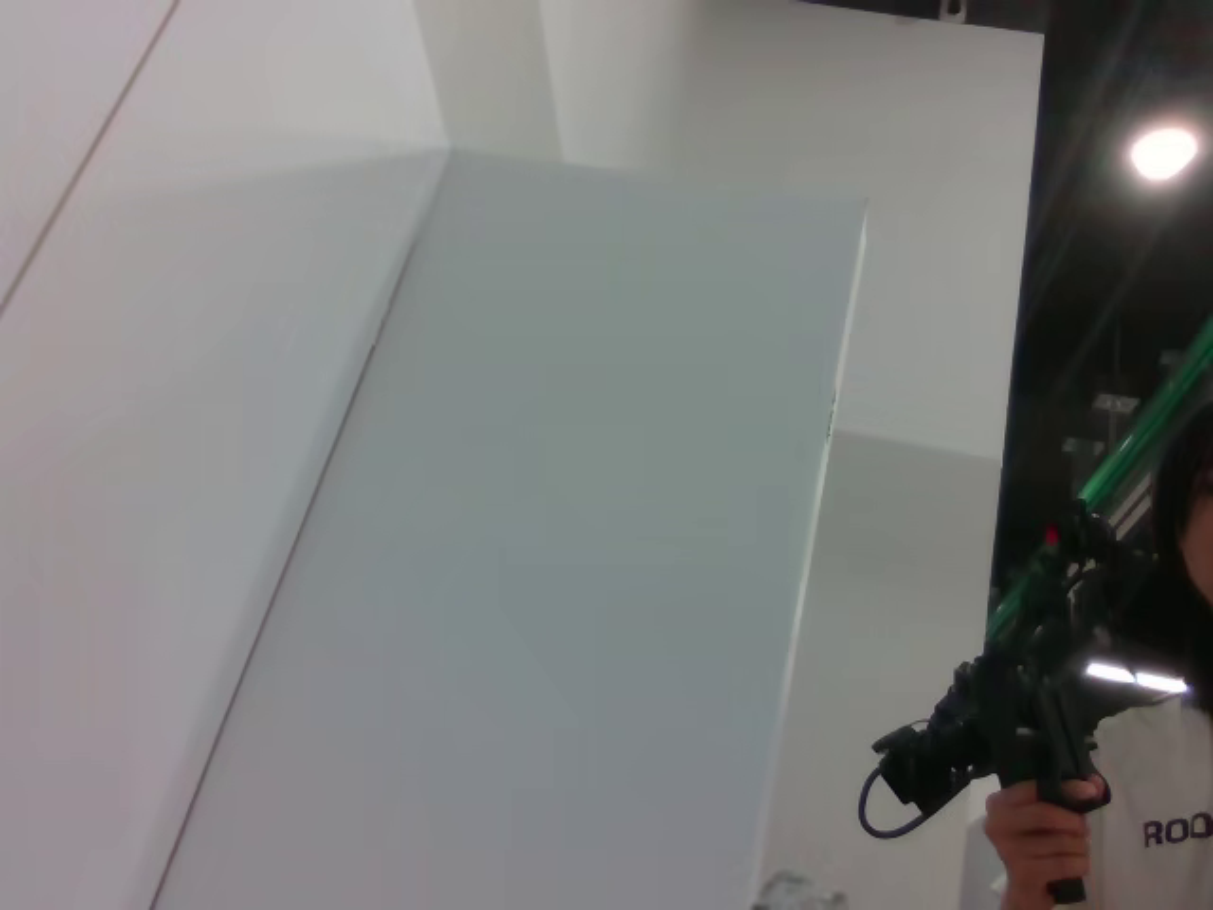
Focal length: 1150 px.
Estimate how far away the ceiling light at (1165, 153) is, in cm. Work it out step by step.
True size ≈ 15.2 cm
Edge pixels: (1144, 132), (1182, 170)
Apparent size = √((1182 − 1144)² + (170 − 132)²) = 54 px
Depth = focal length × true size ÷ apparent size = 1150 × 15.2 ÷ 54 = 323.7 cm
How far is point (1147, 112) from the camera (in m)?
3.470
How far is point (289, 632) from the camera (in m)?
0.888
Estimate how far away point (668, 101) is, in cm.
233.7
